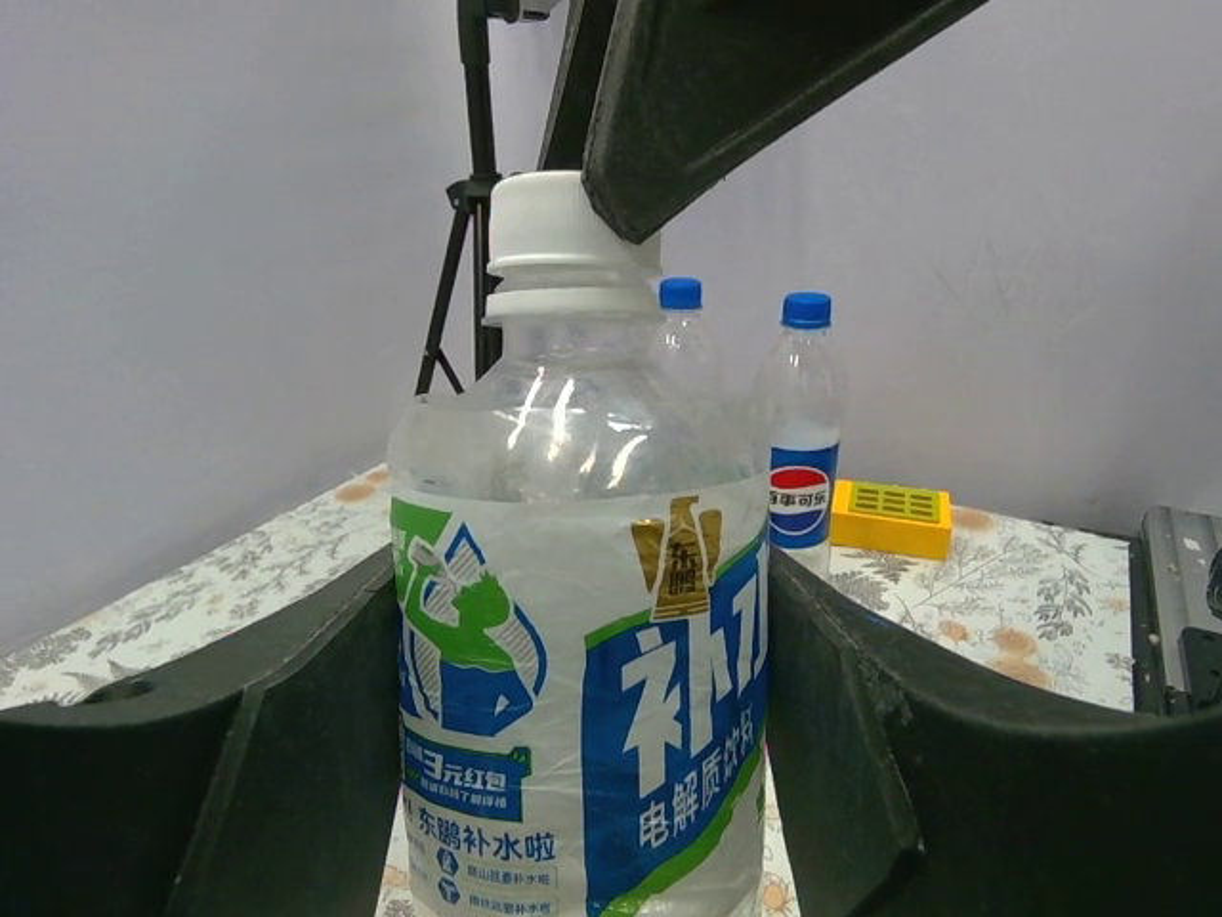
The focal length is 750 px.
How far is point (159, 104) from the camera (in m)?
0.589
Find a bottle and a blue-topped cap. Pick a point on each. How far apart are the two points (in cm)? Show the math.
Bottle: pixel (579, 526), depth ≈ 10.3 cm
Blue-topped cap: pixel (808, 310), depth ≈ 46.9 cm
Offset across the image ≈ 17.2 cm
Depth offset = 46.9 - 10.3 = 36.6 cm
Total distance = sqrt(offset across the image^2 + depth offset^2) = sqrt(17.2^2 + 36.6^2) = 40.4 cm
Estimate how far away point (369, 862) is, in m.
0.109
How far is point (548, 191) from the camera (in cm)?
11.6
